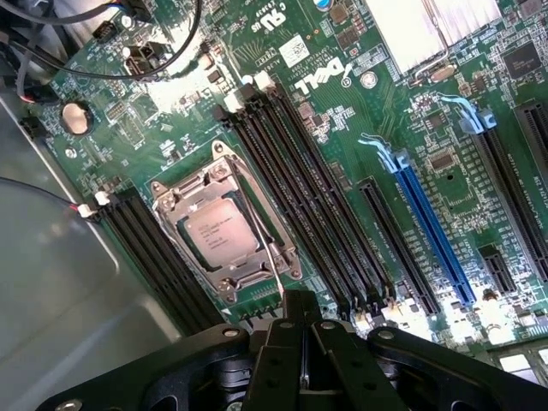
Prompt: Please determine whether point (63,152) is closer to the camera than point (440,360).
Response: no

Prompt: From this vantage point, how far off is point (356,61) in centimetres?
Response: 17.1 cm

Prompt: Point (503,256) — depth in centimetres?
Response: 18.6 cm

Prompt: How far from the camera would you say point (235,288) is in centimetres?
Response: 23.7 cm

